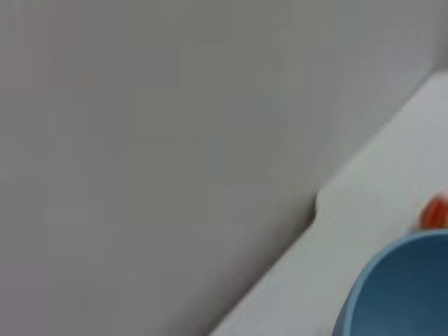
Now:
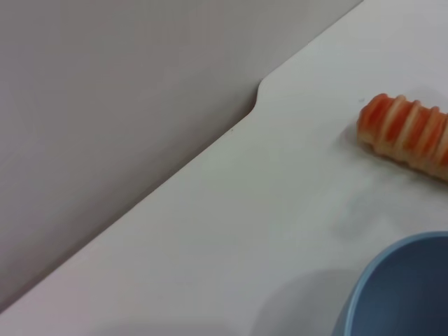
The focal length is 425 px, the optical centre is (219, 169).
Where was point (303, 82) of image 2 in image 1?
[357, 190]
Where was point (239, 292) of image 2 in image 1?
out of view
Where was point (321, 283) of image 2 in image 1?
out of view
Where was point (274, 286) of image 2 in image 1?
out of view
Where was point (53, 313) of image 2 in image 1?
out of view
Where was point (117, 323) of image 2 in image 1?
out of view
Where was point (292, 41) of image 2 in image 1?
[339, 155]
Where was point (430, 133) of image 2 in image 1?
out of view
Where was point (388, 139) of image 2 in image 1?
out of view
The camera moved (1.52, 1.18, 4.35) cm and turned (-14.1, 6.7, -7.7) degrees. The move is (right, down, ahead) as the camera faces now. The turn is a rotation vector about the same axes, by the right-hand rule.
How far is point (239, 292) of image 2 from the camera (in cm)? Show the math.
In image 1: out of view, so can't triangulate
Depth ≈ 30.0 cm
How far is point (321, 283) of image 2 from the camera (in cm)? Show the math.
In image 1: out of view, so can't triangulate
Depth ≈ 30.4 cm
